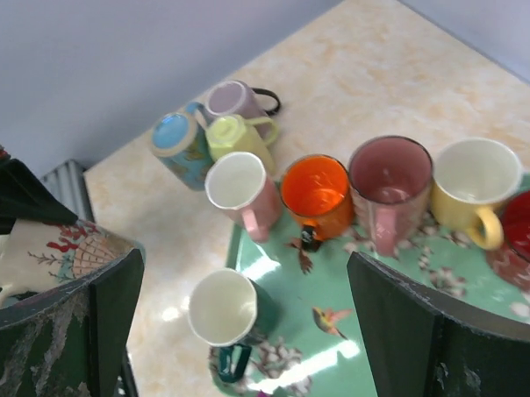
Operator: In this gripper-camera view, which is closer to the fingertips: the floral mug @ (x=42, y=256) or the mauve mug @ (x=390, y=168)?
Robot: The floral mug.
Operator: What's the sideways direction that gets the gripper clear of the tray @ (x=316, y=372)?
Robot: Left.
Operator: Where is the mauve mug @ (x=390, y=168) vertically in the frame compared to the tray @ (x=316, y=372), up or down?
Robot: Up.
